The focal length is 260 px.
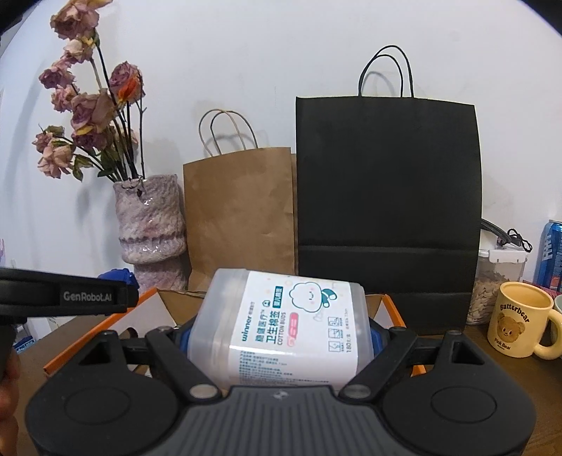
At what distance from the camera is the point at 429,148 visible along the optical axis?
0.28 meters

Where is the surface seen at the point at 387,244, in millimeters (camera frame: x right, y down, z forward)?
(138, -12, 321)

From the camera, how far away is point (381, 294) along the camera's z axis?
0.31 meters

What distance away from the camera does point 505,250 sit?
277 mm

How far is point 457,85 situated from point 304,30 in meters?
0.30

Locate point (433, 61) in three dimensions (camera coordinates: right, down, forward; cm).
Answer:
(27.4, -34.7, 31.5)

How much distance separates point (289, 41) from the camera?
0.36 metres

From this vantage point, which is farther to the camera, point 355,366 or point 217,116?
point 217,116

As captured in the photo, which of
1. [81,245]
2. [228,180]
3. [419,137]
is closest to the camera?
[419,137]

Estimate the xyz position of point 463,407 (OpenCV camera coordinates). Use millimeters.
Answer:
(42, 36, 42)

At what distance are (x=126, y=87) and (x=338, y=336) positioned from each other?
0.34 meters

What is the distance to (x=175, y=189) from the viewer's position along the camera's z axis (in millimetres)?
433

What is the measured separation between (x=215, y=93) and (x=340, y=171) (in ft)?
1.01

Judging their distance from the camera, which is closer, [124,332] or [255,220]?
[124,332]

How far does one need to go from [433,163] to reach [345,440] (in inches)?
13.24

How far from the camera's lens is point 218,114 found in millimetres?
421

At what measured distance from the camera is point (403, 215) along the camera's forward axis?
12.08 inches

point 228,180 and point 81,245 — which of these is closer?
point 228,180

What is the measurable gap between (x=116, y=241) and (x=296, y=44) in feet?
2.02

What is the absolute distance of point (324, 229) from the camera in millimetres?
337

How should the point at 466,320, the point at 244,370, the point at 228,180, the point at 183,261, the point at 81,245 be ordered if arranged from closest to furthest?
the point at 244,370, the point at 466,320, the point at 228,180, the point at 183,261, the point at 81,245

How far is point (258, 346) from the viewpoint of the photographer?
9.6 cm

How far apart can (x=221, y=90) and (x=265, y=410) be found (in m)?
0.52
